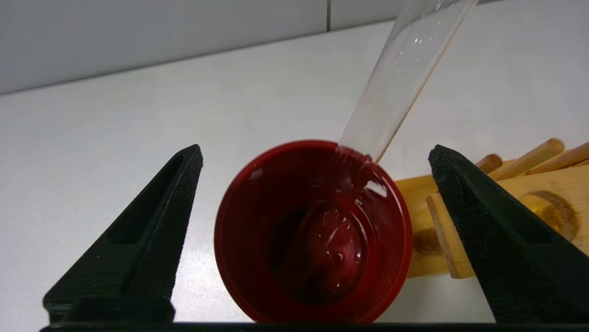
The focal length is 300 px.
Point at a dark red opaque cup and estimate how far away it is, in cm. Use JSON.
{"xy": [244, 242], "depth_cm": 14.8}
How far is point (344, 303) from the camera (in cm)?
14.0
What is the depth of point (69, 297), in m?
0.060
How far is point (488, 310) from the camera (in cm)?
18.2
